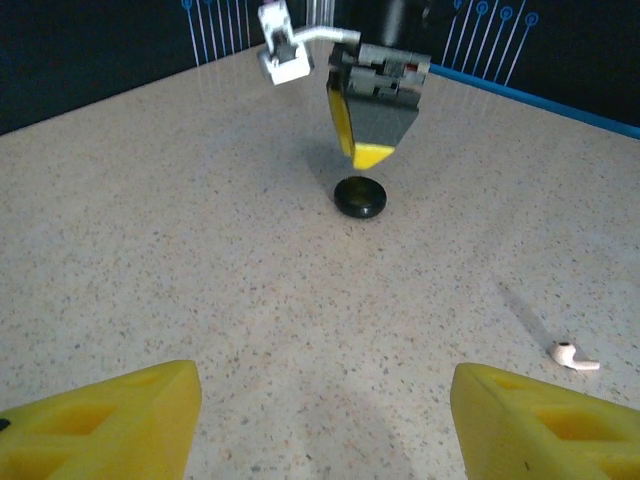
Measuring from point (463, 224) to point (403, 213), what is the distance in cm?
5.6

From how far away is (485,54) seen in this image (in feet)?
2.006

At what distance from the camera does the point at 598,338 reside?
0.920 feet

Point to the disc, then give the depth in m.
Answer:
(360, 196), 0.353 m

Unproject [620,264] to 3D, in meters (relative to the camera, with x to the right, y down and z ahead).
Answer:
(0.262, 0.022, 0.335)

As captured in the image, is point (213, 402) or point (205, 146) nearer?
point (213, 402)

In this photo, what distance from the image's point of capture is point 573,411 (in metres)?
0.066

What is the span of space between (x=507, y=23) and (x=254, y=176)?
1.516 feet

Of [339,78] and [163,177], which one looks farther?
[163,177]

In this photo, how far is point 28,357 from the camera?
9.74 inches

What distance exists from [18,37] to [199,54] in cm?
23.5

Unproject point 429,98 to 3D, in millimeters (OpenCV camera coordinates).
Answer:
(155, -200, 550)

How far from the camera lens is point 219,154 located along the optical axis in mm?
422

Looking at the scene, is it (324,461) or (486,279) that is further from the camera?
(486,279)

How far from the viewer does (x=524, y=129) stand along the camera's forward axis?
19.75 inches

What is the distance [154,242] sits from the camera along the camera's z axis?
1.066 feet

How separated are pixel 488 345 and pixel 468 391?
21.5cm

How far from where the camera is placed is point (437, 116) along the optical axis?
51.2cm
